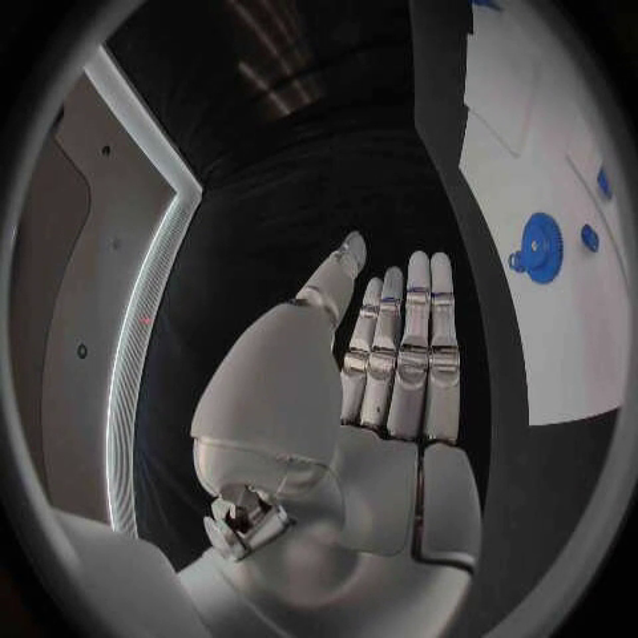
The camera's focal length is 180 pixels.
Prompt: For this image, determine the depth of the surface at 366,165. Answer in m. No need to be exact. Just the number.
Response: 0.81

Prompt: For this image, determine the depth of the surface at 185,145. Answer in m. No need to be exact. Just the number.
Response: 1.05

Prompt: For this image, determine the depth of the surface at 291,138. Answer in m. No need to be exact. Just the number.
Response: 1.04

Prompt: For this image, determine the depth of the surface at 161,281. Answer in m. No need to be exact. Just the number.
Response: 1.18

